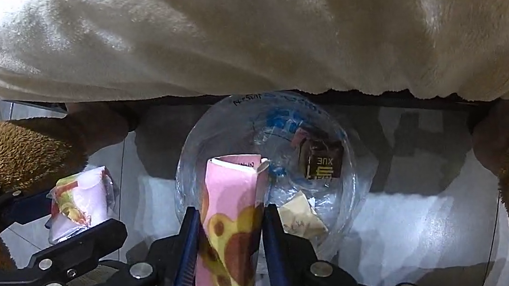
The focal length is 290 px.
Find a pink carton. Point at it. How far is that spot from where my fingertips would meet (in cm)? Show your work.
Where the fingertips would meet: pixel (229, 225), depth: about 12.9 cm
Pink carton: pixel (235, 179), depth: about 10.3 cm
Ahead = object depth - fingertip depth = 10.3 - 12.9 = -2.6 cm
Right of the fingertips: about 0.2 cm
Down from the fingertips: about -2.4 cm
Distance = sqrt(ahead^2 + right^2 + down^2) = sqrt((-2.6)^2 + 0.2^2 + (-2.4)^2) = 3.5 cm
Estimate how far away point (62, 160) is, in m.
0.386
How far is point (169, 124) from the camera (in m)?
0.610
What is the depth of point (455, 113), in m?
0.386
